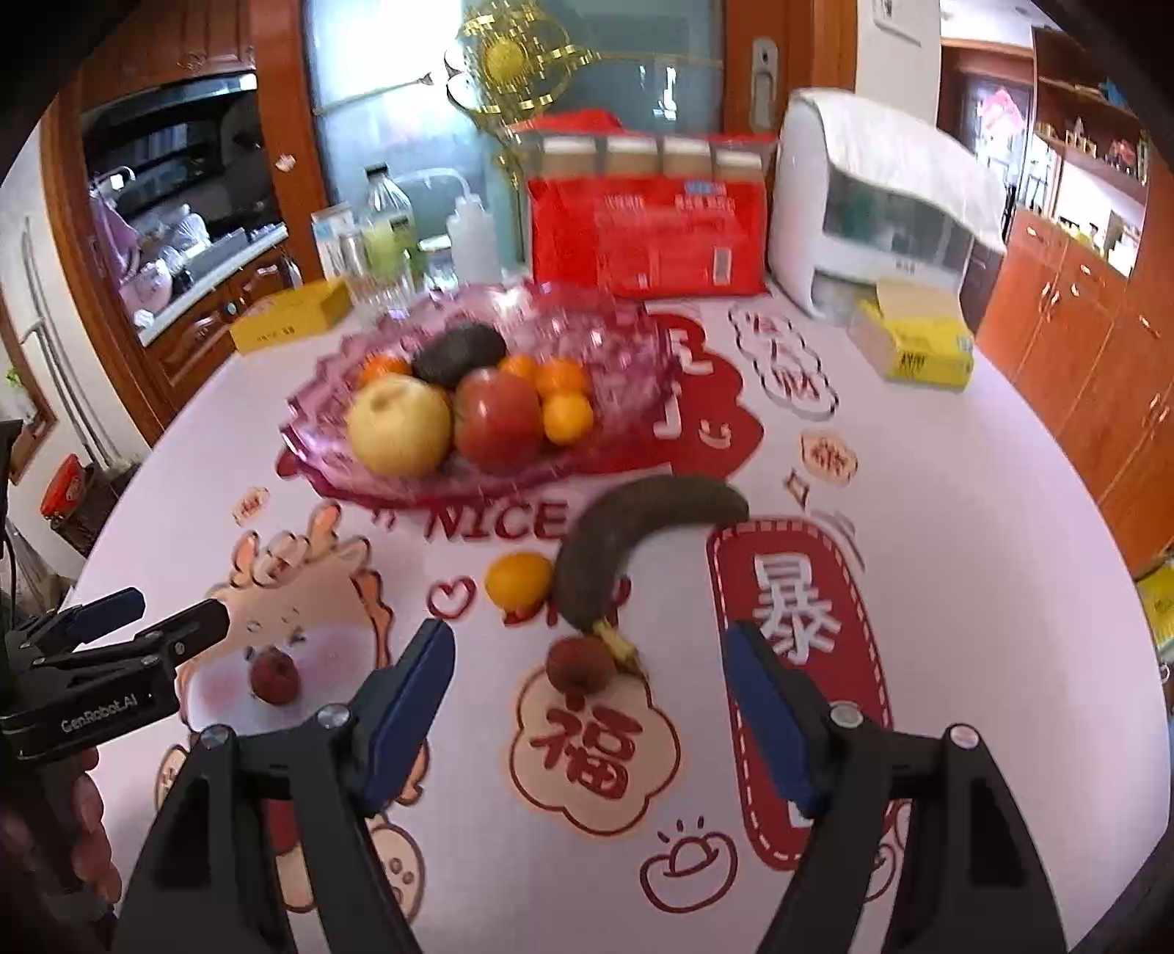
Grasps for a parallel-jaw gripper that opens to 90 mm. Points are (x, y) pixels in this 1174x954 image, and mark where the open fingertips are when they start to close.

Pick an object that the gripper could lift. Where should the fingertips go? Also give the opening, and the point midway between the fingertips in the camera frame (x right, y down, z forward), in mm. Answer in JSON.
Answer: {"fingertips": [[263, 720], [300, 644]], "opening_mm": 54, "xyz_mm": [-177, 102, 199]}

